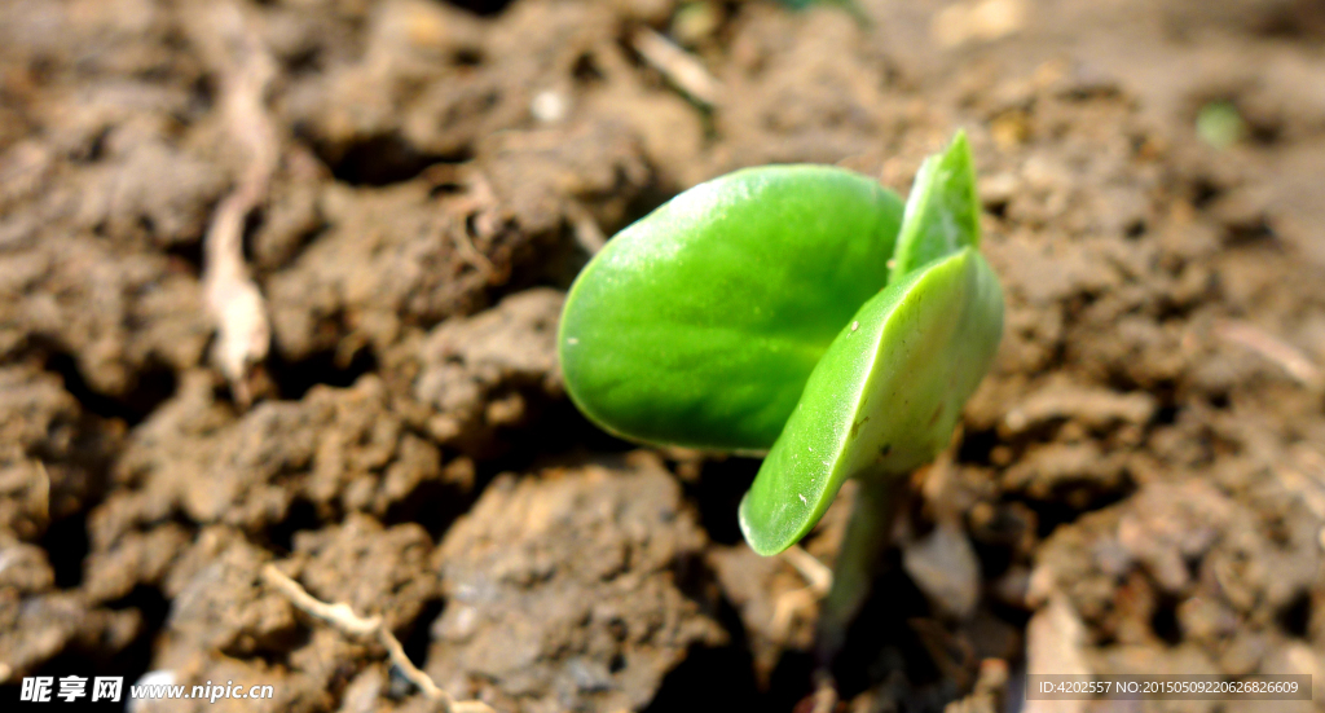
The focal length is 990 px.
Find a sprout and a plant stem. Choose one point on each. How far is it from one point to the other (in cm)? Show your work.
Sprout: at (792, 337), depth ~ 8.7 cm
Plant stem: at (858, 559), depth ~ 9.9 cm
Offset in the image plane ~ 2.3 cm
Depth offset = 9.9 - 8.7 = 1.2 cm
Distance = sqrt(offset in the image plane**2 + depth offset**2) = sqrt(2.3**2 + 1.2**2) = 2.6 cm
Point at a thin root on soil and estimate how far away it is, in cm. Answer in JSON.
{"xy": [366, 632], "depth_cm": 9.2}
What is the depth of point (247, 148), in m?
0.13
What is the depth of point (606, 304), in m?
0.08
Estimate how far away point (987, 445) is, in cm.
11.6
